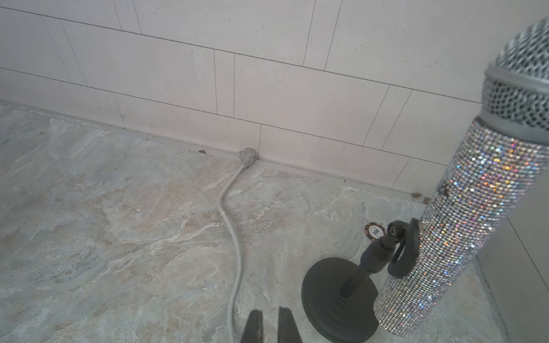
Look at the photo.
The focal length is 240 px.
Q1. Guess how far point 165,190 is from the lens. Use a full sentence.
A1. Point 165,190 is at a depth of 45.4 centimeters.

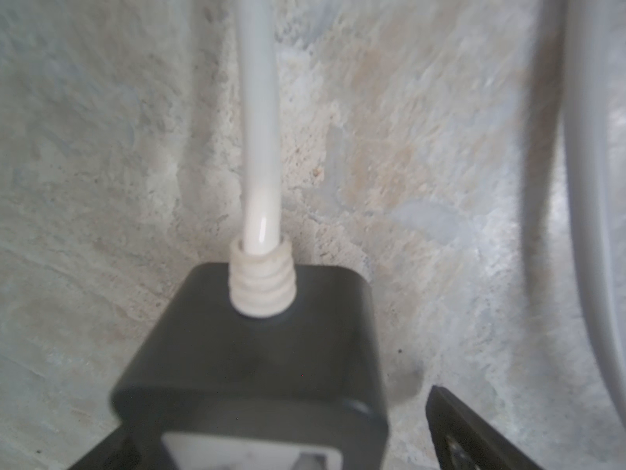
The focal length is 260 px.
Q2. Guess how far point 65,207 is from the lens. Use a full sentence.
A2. Point 65,207 is at a depth of 8.8 centimeters.

